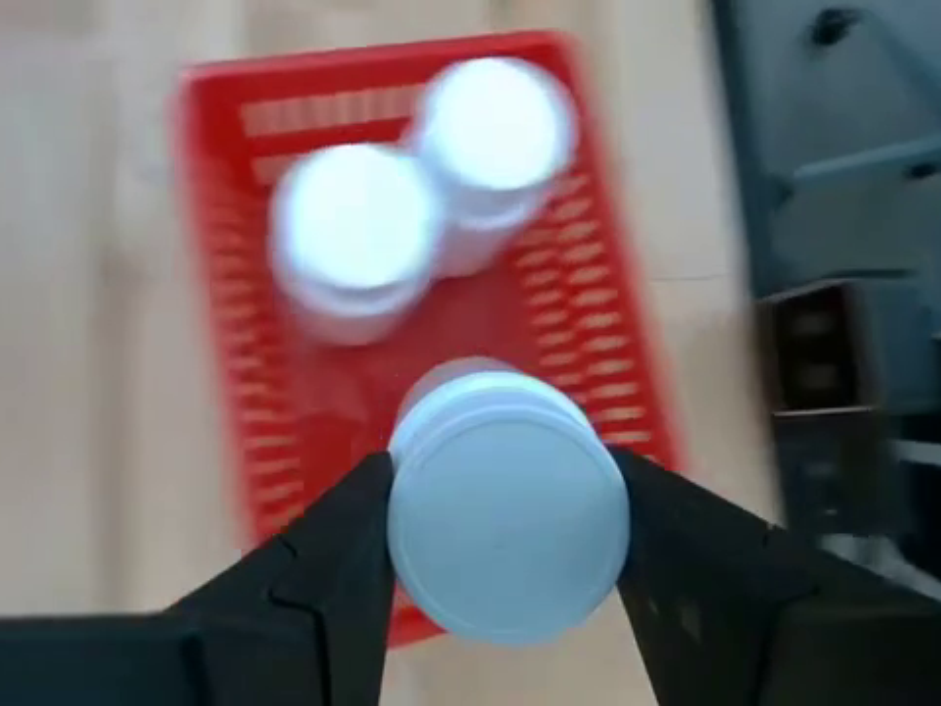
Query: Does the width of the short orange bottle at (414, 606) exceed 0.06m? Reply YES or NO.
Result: I can't find the short orange bottle in this picture.
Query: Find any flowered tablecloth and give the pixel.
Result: The camera can't see the flowered tablecloth from here.
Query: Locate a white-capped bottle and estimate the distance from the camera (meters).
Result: (508, 499), 0.089m
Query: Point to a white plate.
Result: I don't see any white plate in this image.
